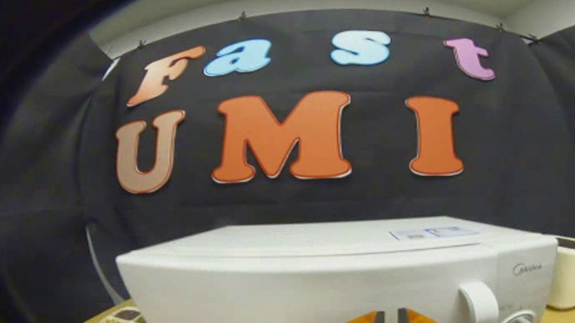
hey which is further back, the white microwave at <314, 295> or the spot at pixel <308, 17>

the spot at pixel <308, 17>

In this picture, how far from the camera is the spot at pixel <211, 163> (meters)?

0.771 meters

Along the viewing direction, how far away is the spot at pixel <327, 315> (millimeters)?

139 millimeters

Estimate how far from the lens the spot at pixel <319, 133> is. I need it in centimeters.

69.6 centimeters

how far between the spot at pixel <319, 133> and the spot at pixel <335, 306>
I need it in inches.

23.2 inches

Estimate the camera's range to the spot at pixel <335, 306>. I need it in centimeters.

13.8 centimeters

